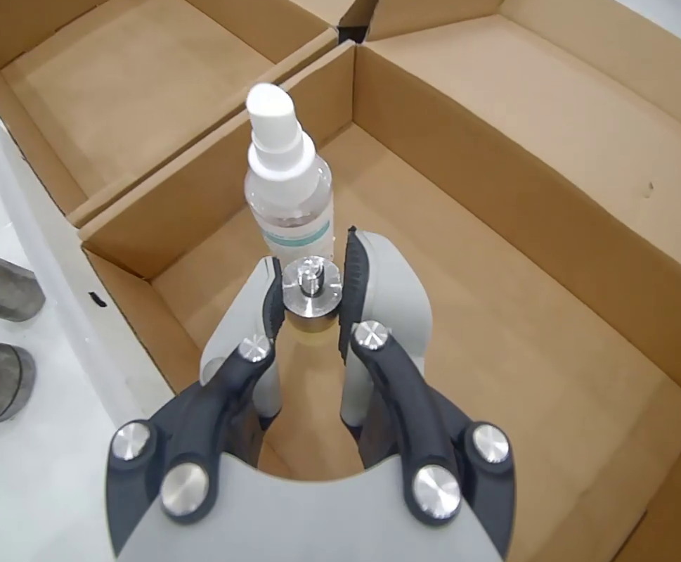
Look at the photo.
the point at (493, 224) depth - 23.1 cm
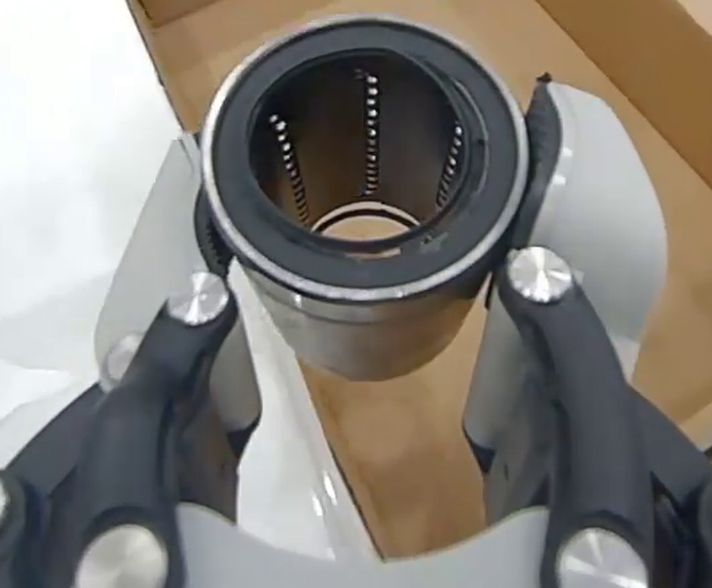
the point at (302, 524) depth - 26.9 cm
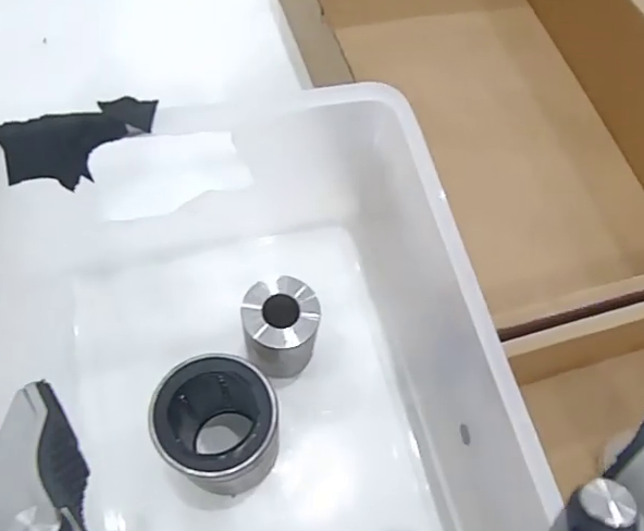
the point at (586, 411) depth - 28.0 cm
